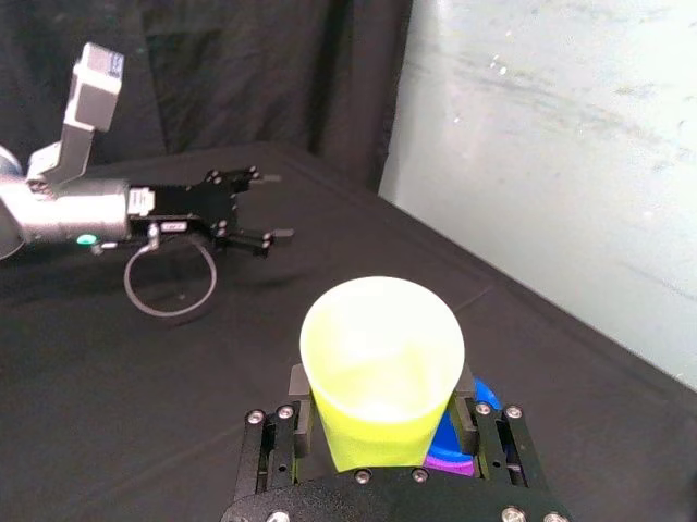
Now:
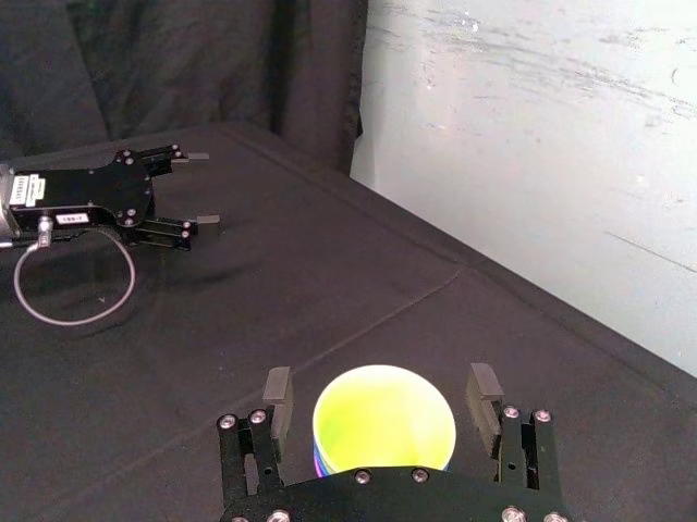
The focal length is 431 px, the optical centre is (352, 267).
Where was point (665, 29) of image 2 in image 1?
[674, 87]
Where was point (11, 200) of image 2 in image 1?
[129, 210]
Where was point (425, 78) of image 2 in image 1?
[453, 112]
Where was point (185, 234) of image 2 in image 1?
[265, 244]
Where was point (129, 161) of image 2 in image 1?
[217, 180]
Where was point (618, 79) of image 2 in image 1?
[630, 126]
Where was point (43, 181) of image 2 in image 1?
[152, 194]
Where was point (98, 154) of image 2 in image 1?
[158, 167]
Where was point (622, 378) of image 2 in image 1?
[628, 387]
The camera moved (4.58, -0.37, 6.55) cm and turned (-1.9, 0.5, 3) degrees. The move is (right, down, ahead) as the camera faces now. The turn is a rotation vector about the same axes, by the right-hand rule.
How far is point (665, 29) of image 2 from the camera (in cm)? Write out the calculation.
In image 1: (674, 87)
Lens distortion: small
Without the rotation = (674, 87) rotated by (1.9, -0.5, -3) degrees = (663, 54)
Shift in y = 54 − 29 = 25 px
Pixels from centre = 54 − 267 = -213 px
Depth = (focal length × move down − pixels from centre × move ahead) / shift = (431 × (-0.37) − (-213) × 6.55) / 25 = (-159.47 − (-1395.15)) / 25 = 1235.68 / 25 = 49.4 cm
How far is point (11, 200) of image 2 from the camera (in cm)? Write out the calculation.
In image 1: (129, 210)
Lens distortion: small
Without the rotation = (129, 210) rotated by (1.9, -0.5, -3) degrees = (120, 207)
Shift in x = 120 − 11 = 109 px
Pixels from centre = 120 − 352 = -232 px
Depth = (focal length × move right − pixels from centre × move ahead) / shift = (431 × 4.58 − (-232) × 6.55) / 109 = (1973.98 − (-1519.6)) / 109 = 3493.58 / 109 = 32.1 cm
